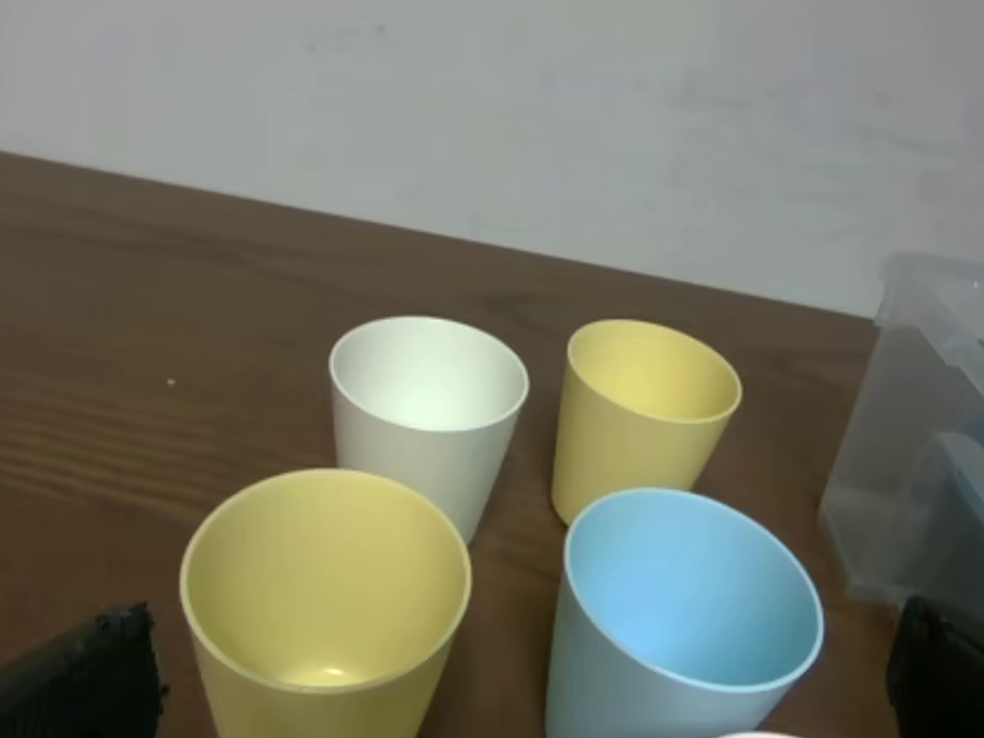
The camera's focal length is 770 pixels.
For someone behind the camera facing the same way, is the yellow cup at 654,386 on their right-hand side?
yes
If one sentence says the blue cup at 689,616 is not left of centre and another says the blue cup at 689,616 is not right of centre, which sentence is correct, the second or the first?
the first
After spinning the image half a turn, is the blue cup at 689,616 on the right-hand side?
no
